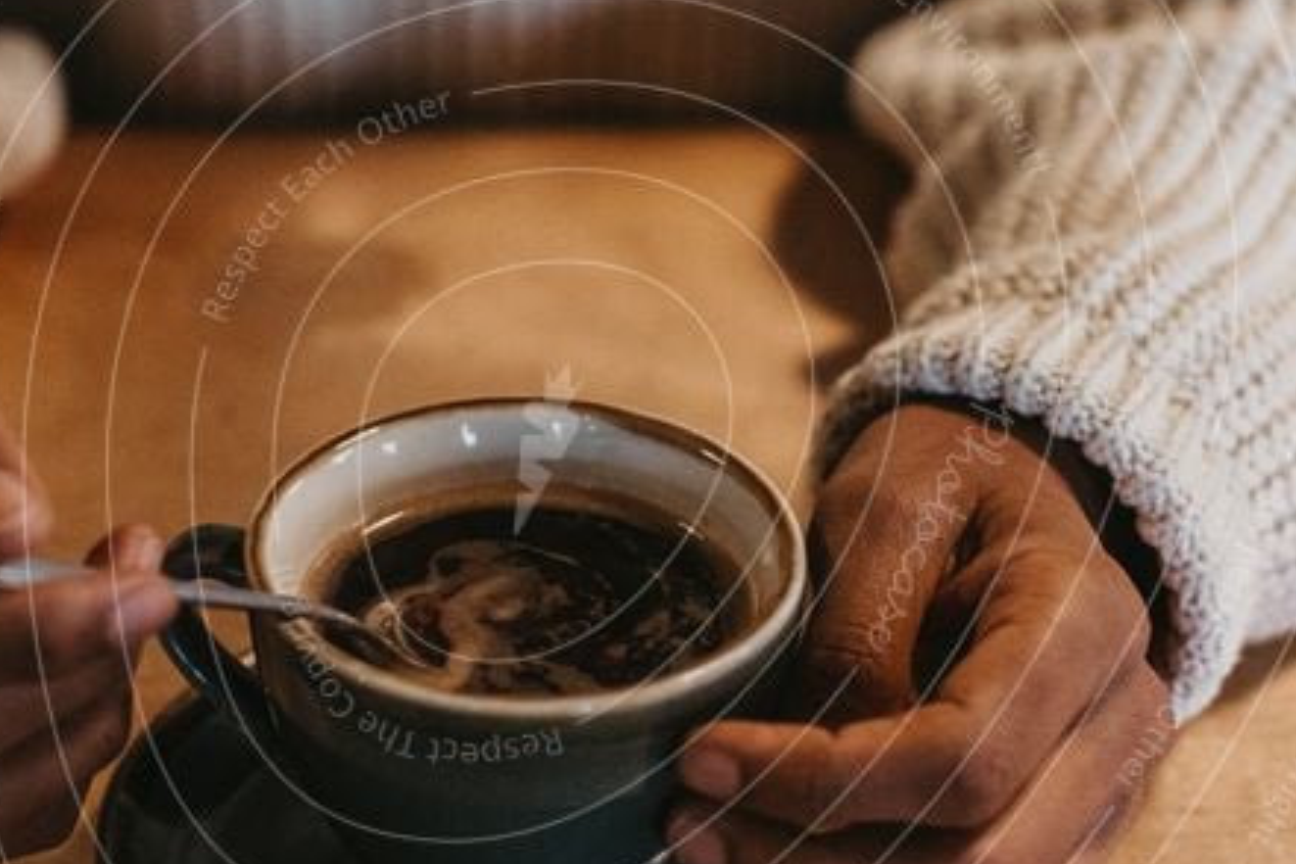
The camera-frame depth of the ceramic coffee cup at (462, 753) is 443 mm.
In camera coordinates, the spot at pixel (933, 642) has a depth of 515 mm.
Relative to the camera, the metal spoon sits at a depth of 459 mm.
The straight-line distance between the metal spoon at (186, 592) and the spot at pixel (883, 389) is 170 mm.
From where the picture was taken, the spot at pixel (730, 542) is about 478 mm away.
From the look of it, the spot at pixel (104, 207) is 589 mm from the camera.
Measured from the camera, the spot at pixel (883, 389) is 562 mm away.
